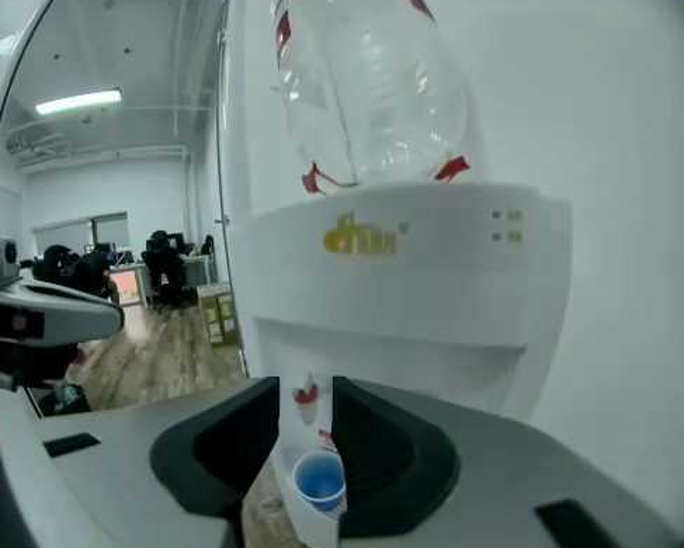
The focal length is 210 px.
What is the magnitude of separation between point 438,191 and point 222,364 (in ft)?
5.70

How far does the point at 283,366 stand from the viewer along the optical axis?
8.86 inches

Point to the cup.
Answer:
(318,482)

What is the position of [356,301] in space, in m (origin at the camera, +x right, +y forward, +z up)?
(0.011, 0.162, -0.021)

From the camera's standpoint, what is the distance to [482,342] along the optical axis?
13.3 centimetres

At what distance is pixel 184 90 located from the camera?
201.6cm

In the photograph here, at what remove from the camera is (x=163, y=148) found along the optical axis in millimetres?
2656

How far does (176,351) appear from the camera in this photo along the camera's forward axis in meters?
1.46

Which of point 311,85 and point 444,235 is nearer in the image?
point 444,235

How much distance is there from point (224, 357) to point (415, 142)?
5.978 feet

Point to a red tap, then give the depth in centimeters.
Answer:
(304, 395), 18.2 centimeters

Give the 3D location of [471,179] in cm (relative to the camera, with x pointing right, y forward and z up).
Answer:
(16.9, 24.8, 12.0)

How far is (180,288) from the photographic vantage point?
2.68m

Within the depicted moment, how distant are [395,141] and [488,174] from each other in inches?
5.21

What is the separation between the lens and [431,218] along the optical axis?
132 mm

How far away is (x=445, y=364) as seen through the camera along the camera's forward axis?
0.542 feet

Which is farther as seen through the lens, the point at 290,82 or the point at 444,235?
the point at 290,82

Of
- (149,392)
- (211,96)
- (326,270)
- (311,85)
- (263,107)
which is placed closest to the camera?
(326,270)

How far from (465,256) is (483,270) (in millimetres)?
15
